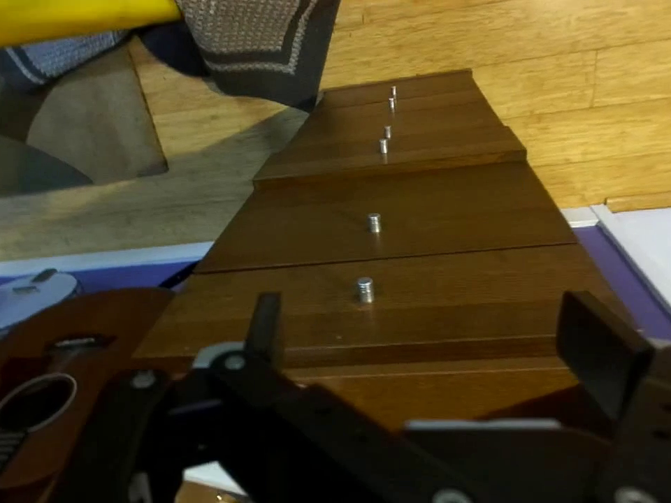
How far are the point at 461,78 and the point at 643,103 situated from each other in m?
0.43

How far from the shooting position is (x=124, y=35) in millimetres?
1300

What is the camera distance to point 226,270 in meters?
0.51

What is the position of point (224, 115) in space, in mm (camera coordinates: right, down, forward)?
(-298, -365, 1373)

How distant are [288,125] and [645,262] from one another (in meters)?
0.90

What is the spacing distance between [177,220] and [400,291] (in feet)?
4.02

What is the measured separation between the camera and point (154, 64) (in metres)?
1.33

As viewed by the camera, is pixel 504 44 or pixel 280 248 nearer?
pixel 280 248

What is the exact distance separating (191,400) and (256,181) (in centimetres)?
63.0

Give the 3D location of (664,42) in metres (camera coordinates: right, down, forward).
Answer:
(0.725, -0.462, 1.152)

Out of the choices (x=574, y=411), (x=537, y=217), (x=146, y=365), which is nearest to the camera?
(x=574, y=411)

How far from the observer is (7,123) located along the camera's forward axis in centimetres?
144.2

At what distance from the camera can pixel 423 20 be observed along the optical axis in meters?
1.24

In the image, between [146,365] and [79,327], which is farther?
[79,327]

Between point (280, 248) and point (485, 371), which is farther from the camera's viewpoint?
point (280, 248)

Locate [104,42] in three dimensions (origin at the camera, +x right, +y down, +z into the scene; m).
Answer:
(-0.589, -0.533, 1.299)

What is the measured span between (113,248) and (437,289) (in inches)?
55.57

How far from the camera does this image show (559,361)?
32.3 cm

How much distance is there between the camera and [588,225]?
128.4cm

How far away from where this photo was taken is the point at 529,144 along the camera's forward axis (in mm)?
1292

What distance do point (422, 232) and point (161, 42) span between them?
106.7cm

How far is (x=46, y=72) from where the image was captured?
4.437 ft

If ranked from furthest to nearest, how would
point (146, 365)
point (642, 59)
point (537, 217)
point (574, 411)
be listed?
1. point (642, 59)
2. point (537, 217)
3. point (146, 365)
4. point (574, 411)
